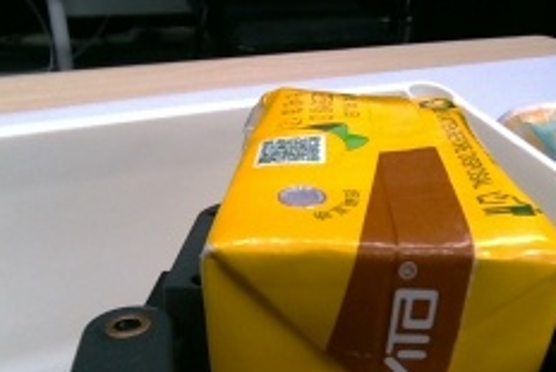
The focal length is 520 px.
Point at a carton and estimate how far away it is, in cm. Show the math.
Location: (377, 318)
Edges: (205, 284), (549, 337)
Apparent span = √((549 − 205)² + (337 − 284)²) = 348 px
Physical span ≈ 4.5 cm
Depth = focal length × physical span ÷ apparent span = 520 × 4.5 ÷ 348 = 6.7 cm
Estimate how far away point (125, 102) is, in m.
0.314
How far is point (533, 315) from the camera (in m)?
0.066
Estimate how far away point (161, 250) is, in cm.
16.8
